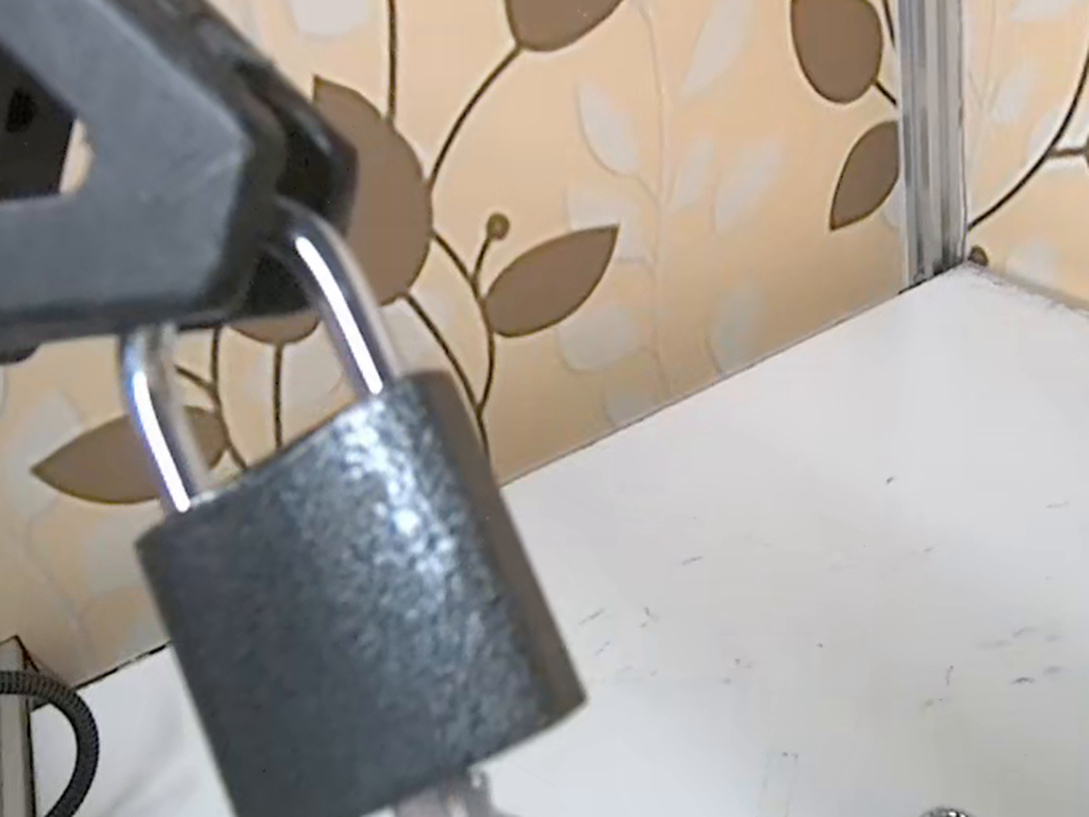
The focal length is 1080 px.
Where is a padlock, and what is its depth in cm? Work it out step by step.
Position in the image: (360, 608)
Edges: (149, 581), (482, 446)
Size in pixels = sqrt((482 - 149)^2 + (581 - 446)^2) = 359 px
Actual size: about 3.0 cm
Depth = focal length * actual size / size in pixels = 1080 * 3.0 / 359 = 9.0 cm
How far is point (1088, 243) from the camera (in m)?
0.756
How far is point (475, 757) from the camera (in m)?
0.084
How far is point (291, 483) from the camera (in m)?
0.086
